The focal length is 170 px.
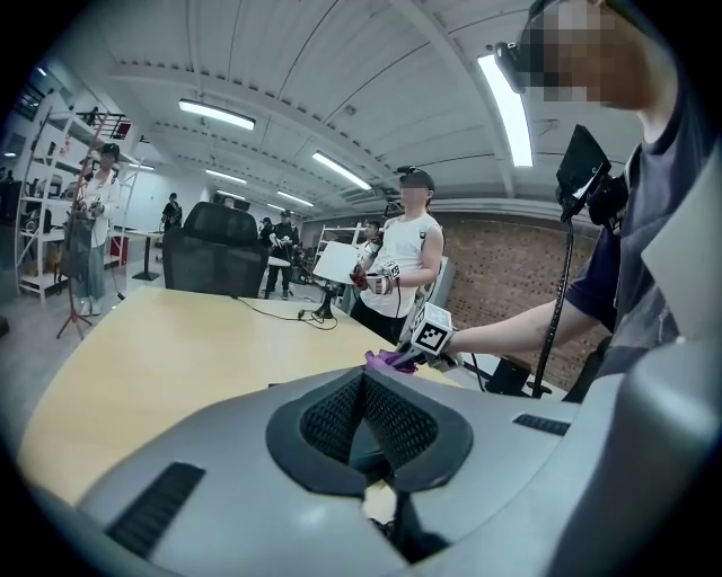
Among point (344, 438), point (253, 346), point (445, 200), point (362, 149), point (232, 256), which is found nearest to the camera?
point (344, 438)

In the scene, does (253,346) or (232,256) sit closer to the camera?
(253,346)

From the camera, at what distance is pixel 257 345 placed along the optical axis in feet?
1.42

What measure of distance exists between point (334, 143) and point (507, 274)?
10.752ft

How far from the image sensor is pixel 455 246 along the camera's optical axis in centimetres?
282.0

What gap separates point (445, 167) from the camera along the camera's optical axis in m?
2.23

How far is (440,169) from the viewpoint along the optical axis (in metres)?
2.33

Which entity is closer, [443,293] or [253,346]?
[253,346]

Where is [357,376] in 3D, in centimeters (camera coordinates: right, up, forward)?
(-0.3, -5.5, 9.8)

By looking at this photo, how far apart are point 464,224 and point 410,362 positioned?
125.87 inches

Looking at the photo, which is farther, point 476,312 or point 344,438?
point 476,312

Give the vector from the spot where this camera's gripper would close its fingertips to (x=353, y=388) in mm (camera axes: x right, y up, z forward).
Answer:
(-13, -8, -15)

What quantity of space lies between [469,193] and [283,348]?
12.098 ft

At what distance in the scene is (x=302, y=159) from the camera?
3068 mm

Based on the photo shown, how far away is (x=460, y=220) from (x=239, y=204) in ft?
20.69

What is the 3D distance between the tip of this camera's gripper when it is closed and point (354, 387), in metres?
0.02

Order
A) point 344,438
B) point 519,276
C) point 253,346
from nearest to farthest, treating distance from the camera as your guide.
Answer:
point 344,438 < point 253,346 < point 519,276

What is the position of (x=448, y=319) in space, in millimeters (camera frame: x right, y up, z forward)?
(189, -71, 347)

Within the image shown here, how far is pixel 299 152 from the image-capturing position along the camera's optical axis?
280.8 cm

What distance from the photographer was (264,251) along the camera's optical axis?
0.83 meters

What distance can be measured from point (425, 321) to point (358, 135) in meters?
2.96

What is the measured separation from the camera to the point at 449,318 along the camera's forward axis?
1.151 feet

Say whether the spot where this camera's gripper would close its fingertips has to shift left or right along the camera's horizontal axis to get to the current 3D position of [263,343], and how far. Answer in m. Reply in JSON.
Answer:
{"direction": "left", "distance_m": 0.303}

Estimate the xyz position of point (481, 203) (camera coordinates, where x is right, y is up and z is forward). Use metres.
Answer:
(1.884, 1.336, 2.221)

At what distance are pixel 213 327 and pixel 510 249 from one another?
3311 mm

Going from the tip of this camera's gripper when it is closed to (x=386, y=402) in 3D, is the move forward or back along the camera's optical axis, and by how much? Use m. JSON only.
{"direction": "back", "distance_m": 0.026}

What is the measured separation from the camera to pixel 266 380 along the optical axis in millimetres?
323
